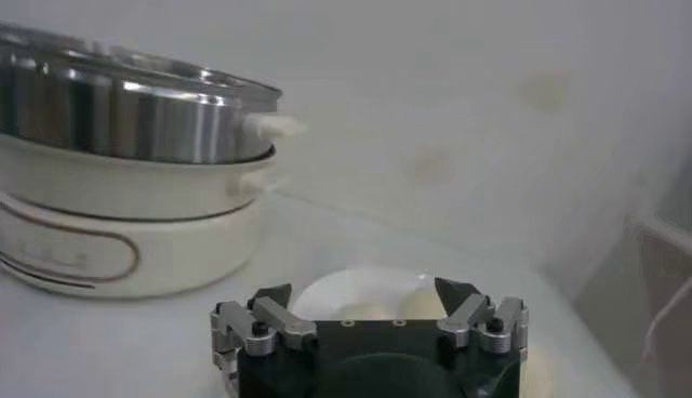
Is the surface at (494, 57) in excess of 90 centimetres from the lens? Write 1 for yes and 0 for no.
0
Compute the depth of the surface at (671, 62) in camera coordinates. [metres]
Estimated at 0.56 metres.
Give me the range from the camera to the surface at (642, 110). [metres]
The depth is 0.58 metres.
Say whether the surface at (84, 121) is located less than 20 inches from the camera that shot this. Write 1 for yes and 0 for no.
1
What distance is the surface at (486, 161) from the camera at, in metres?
The depth is 0.64 metres.
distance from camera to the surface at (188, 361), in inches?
Roughly 12 inches.
